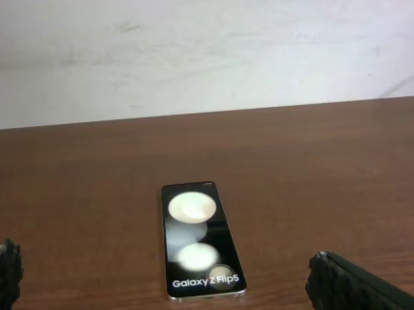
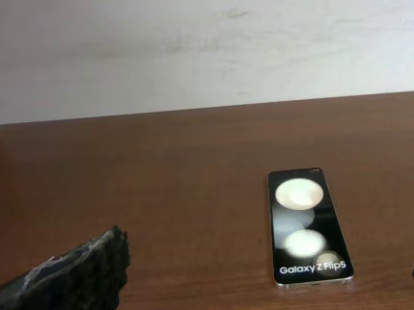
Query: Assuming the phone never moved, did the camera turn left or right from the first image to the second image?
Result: Left
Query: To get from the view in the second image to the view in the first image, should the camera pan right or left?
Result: Right
